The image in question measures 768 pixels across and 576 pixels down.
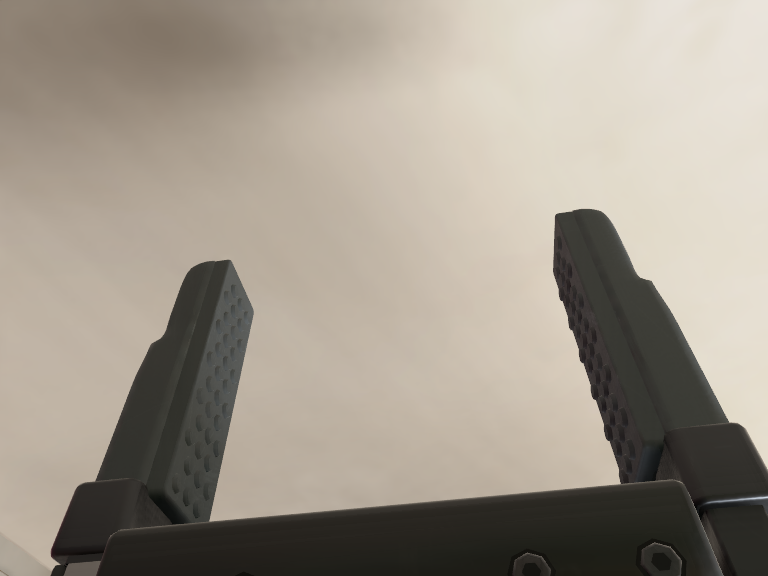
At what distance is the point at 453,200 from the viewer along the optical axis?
8.92 inches

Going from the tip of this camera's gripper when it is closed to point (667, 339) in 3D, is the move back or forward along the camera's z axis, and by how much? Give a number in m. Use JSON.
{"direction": "back", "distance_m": 0.039}

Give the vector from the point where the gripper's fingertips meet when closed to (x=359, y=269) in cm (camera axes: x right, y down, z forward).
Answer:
(-1.3, -0.3, 12.0)

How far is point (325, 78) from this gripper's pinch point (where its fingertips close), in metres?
0.092

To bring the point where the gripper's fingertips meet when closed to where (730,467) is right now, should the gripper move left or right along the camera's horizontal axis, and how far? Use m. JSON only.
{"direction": "right", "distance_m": 0.042}

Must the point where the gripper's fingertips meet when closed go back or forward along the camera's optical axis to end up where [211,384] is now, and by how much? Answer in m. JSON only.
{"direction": "back", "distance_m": 0.022}

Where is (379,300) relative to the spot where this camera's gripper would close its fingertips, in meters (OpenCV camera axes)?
(-0.004, 0.011, 0.132)

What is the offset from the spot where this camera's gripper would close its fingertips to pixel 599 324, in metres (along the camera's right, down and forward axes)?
(0.033, 0.011, -0.033)

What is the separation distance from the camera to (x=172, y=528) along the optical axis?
0.072m

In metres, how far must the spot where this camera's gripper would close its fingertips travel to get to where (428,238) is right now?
0.111

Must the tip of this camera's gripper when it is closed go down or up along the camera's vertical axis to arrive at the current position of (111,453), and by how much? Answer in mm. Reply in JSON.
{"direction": "down", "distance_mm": 32}

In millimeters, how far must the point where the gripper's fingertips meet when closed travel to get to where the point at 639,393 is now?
60

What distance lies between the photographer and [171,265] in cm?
24.7

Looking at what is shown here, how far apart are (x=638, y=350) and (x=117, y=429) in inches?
3.35

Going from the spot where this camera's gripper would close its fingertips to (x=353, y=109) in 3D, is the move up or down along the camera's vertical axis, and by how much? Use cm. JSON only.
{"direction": "up", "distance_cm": 5.6}

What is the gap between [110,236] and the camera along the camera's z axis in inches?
9.32

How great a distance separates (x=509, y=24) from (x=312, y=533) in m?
0.166

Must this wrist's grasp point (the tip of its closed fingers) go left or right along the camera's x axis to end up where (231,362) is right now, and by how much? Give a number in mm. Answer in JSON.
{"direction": "left", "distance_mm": 34}

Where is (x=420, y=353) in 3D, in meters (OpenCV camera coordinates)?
(0.018, 0.032, 0.287)

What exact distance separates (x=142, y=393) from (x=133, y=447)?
0.011 m
